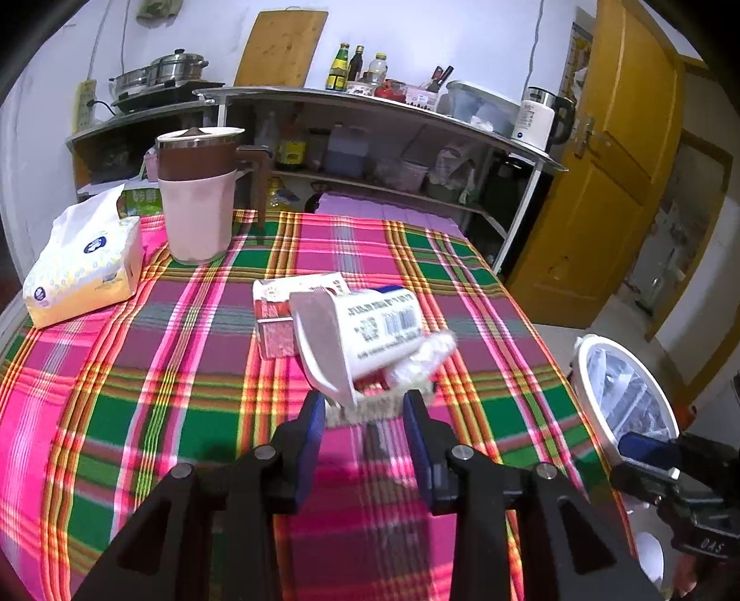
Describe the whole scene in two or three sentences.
A table holds a tissue pack, a large pitcher with a brown top, and a cluster of small packages in front of two black gripper fingers. Behind it, a shelf unit against a pale wall holds pots, a wooden board, bottles and an electric kettle. An open wooden door and a lined white trash bin are on the right, along with part of another black gripper.
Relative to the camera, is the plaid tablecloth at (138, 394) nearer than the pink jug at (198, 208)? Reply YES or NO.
YES
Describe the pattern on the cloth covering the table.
It is a plaid of pink, green, purple, yellow and white stripes.
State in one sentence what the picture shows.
A black gripper reaches toward a small group of packages on a cloth-covered table in a room with kitchen items on shelves behind it.
